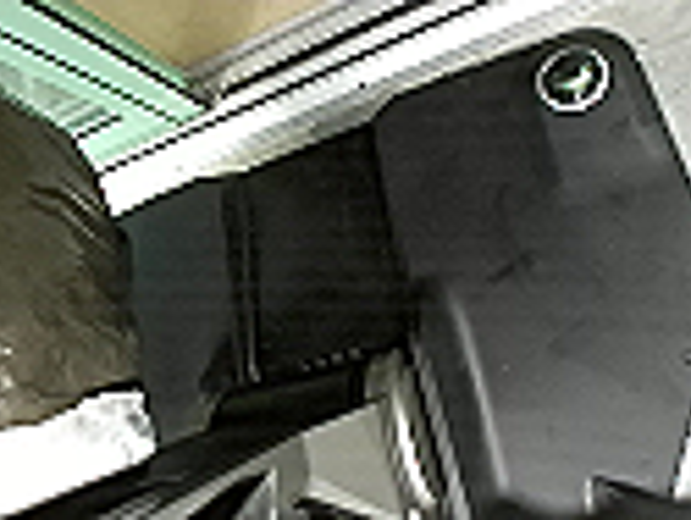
Input: Of the spot at pixel column 483, row 141 and the pale green rail @ column 107, row 91, which one is farther from the camera?
Options: the pale green rail @ column 107, row 91 | the spot at pixel column 483, row 141
Output: the pale green rail @ column 107, row 91
Input: If you measured from the camera, would the spot at pixel column 522, row 118 or the spot at pixel column 666, row 417 be closer?
Options: the spot at pixel column 666, row 417 | the spot at pixel column 522, row 118
Output: the spot at pixel column 666, row 417
Input: the camera and the spot at pixel column 362, row 268 more than 30 cm apart?
Options: Yes | No
Output: Yes
Input: Give me the range from the camera to the spot at pixel column 417, row 268.
Options: 44.0 cm | 11.3 cm | 22.4 cm | 5.8 cm
Output: 44.0 cm
